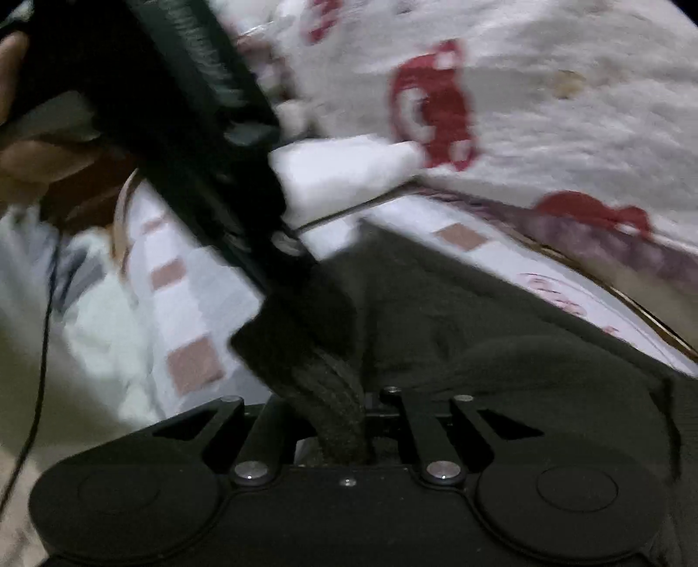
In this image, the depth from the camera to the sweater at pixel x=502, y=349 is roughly 225mm.
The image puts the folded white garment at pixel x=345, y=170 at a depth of 507mm.
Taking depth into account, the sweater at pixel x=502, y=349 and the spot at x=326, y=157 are 447mm apart.
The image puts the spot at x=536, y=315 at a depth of 284mm.
